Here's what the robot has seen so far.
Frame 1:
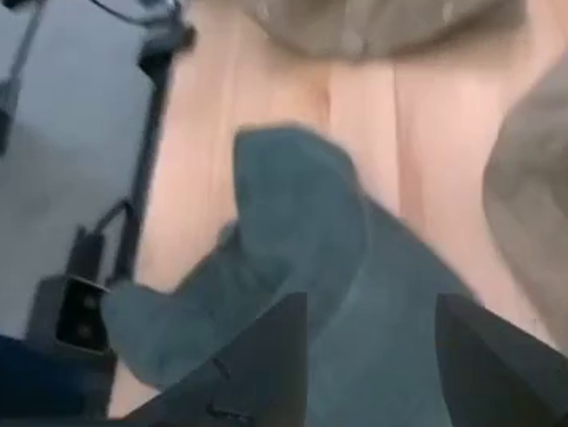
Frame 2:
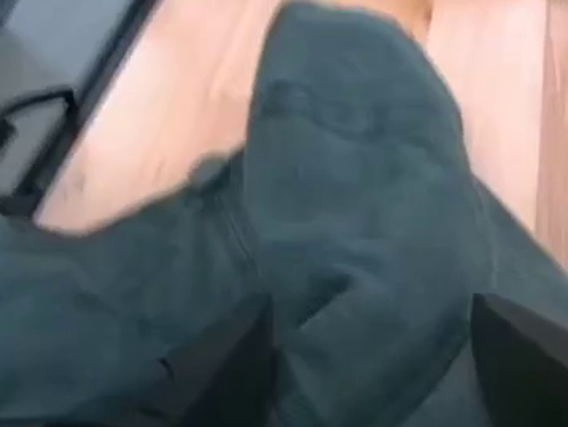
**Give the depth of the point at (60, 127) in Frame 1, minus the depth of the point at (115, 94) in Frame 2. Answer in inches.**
69.3 inches

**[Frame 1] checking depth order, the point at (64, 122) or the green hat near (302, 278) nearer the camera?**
the green hat near (302, 278)

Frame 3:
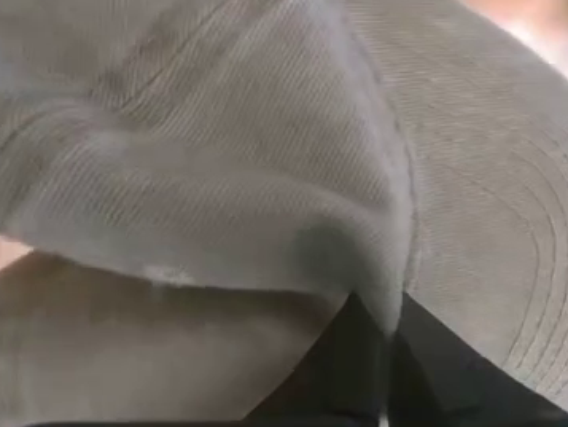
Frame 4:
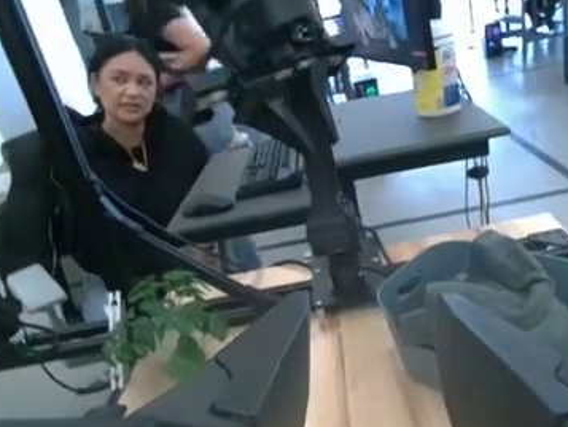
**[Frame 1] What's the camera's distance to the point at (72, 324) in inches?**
12.8 inches

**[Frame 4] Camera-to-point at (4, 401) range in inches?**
86.9 inches

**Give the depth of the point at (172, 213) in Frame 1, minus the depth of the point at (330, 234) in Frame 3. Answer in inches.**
11.0 inches

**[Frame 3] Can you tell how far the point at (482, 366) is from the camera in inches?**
2.7 inches

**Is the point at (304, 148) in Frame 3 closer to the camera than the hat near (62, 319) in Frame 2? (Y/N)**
Y

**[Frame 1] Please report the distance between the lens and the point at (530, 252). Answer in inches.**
9.2 inches

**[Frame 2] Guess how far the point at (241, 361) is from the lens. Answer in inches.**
3.1 inches

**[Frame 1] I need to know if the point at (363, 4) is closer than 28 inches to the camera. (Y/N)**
Y

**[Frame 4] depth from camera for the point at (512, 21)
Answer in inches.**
199.7 inches

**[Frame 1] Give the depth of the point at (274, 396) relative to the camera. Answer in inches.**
2.6 inches

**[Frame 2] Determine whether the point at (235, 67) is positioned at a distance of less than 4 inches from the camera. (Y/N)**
N

